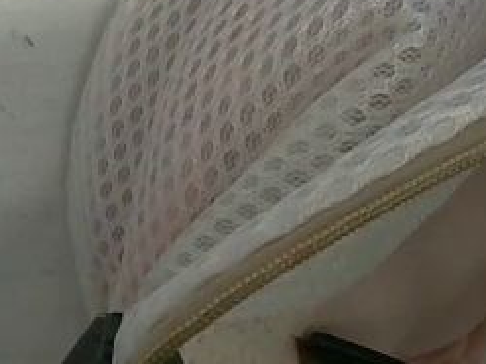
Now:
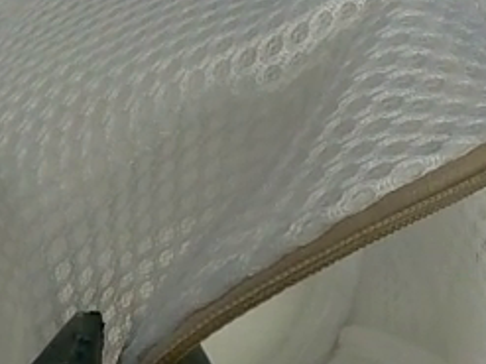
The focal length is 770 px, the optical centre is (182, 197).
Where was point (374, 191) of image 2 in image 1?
moved
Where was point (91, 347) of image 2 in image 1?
on the gripper
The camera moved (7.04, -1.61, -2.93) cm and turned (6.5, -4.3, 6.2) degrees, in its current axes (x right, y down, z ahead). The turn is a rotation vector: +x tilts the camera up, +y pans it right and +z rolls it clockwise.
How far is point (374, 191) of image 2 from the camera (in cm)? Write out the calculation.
In image 1: it moved, so can't triangulate
Estimated depth ~ 12.6 cm
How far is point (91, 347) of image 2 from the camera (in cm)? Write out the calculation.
In image 1: it moves with the camera, so can't triangulate
Estimated depth ~ 12.6 cm
